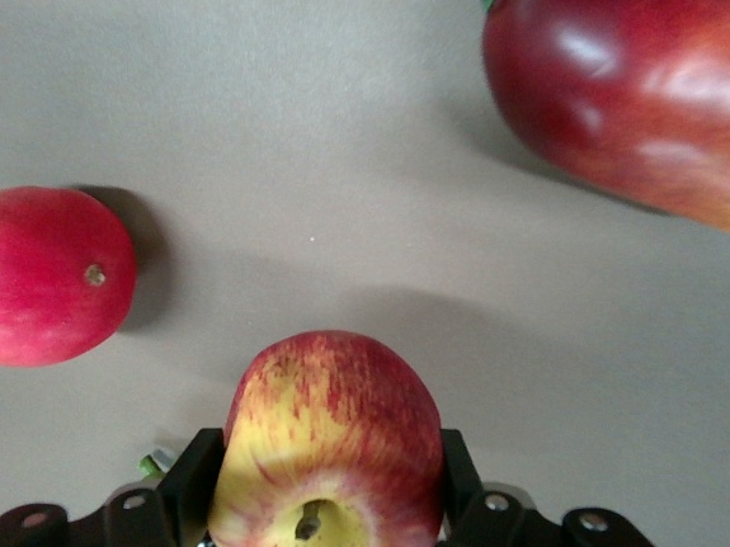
Q1. From this vantage point, how far off is the spot at (507, 454) in mm? Leave out the unit.
A1. 237

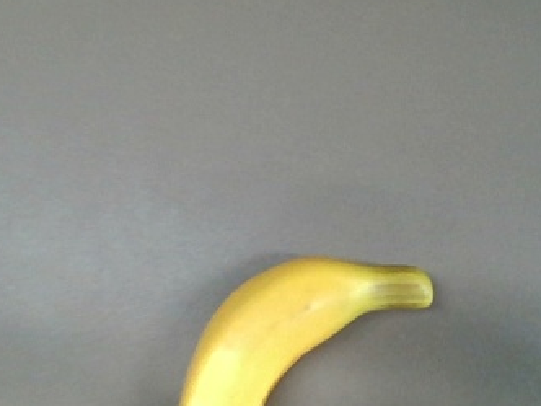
Q2. From this vantage point, how far off is the spot at (365, 372) in mm? Leave out the unit.
A2. 280

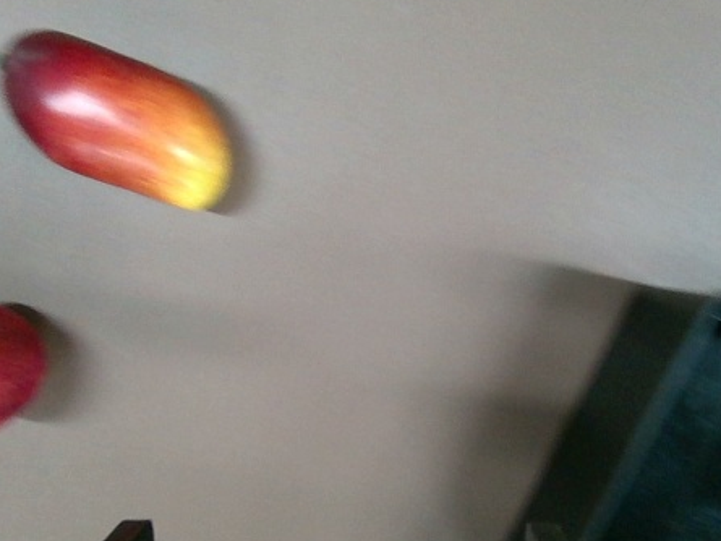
Q3. From this vantage point, how far off is the spot at (234, 46) in mm? Leave out the unit.
A3. 354

